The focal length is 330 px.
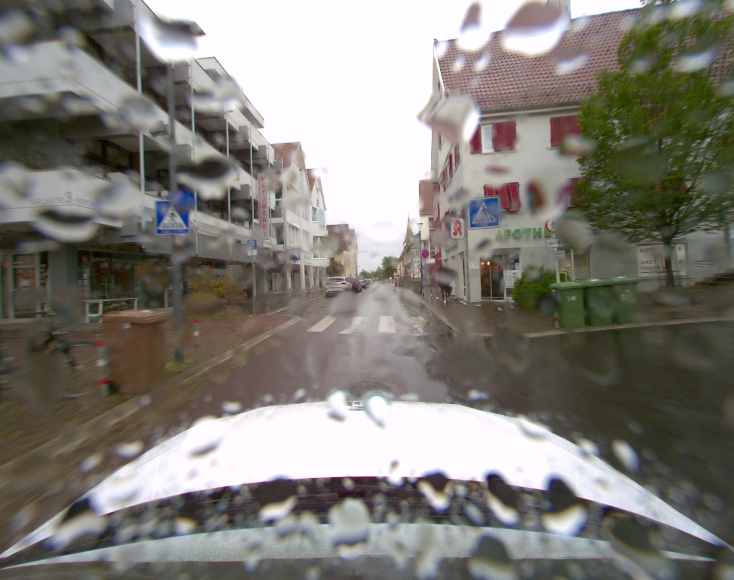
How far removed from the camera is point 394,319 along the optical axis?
38.4 ft

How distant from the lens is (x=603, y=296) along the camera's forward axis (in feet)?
25.8

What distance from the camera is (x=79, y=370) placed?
410 centimetres

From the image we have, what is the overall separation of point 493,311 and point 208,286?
1082 cm

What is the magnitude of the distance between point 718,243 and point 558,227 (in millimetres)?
7191

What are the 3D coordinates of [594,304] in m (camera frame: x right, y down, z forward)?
(5.28, 0.32, 7.93)

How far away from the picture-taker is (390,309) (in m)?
15.5

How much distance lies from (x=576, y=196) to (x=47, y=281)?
64.1 ft

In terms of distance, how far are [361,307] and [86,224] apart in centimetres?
1078

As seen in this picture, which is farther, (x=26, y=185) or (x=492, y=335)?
(x=26, y=185)

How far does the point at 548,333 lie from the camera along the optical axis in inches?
301

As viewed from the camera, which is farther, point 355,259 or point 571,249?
point 355,259

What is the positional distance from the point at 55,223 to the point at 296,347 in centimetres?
845

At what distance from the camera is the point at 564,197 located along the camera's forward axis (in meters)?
13.5

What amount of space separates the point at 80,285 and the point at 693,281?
22.6 metres

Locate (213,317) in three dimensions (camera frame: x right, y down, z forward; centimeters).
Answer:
(-583, 101, 1237)

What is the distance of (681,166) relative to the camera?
26.9ft

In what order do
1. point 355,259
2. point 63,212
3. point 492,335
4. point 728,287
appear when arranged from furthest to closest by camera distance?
point 355,259
point 728,287
point 63,212
point 492,335

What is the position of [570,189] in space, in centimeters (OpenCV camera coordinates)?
(823, -405, 1353)

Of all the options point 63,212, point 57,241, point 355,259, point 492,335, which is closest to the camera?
point 492,335

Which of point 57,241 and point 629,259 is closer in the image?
point 57,241

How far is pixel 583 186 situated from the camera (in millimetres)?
11824

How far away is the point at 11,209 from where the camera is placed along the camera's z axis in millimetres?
8921
